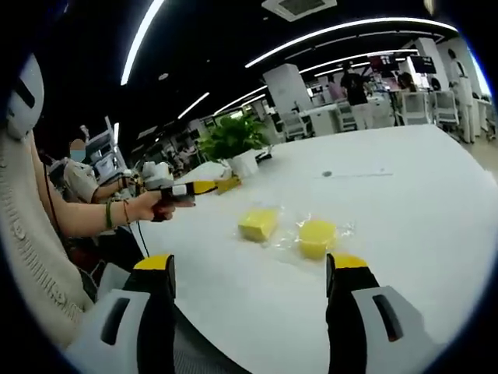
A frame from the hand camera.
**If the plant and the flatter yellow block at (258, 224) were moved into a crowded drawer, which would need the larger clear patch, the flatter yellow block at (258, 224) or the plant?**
the plant

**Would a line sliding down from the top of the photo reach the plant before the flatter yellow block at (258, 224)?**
yes

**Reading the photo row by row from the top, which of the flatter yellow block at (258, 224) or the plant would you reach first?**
the plant

